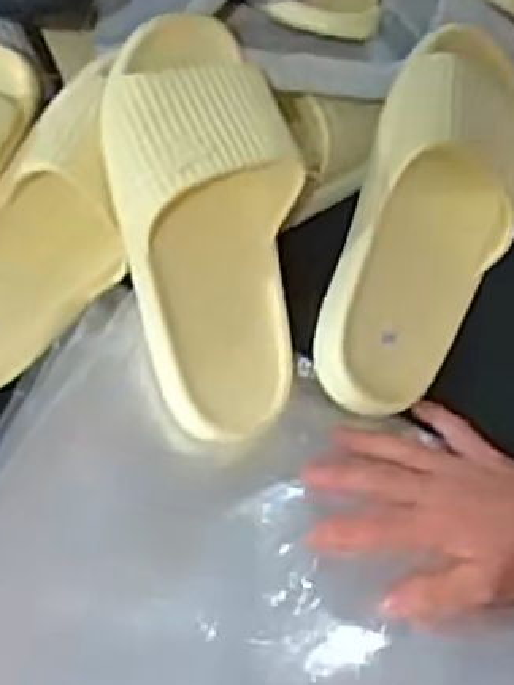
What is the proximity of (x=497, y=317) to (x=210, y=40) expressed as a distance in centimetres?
39.3

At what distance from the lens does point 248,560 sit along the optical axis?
55.4 cm

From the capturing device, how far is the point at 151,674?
1.690 feet

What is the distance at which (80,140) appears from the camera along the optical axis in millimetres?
588

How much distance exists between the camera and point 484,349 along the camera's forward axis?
3.037ft

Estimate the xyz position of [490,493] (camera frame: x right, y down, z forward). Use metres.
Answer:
(0.126, 0.082, 0.562)

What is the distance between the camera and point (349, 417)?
24.00 inches

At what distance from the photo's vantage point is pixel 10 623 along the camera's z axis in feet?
1.685

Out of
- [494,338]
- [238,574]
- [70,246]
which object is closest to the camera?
[238,574]

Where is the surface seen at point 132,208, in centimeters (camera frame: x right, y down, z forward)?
(-7.2, -7.7, 58.5)

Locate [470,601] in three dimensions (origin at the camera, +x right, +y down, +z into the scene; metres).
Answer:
(0.112, 0.137, 0.549)

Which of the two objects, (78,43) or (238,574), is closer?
(238,574)

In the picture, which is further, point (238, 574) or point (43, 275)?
point (43, 275)

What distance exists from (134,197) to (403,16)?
233mm

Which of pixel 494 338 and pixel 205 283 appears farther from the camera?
pixel 494 338

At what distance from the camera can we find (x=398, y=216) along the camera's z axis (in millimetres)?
588

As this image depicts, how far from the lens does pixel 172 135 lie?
1.863 feet

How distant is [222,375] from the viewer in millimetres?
597

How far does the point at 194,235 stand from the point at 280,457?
0.139 m

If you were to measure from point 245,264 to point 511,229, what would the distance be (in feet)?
0.518

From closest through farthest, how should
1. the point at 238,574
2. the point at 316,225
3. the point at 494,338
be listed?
the point at 238,574
the point at 316,225
the point at 494,338

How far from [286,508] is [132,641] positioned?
0.113 metres

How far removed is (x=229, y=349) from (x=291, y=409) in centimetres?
5.1
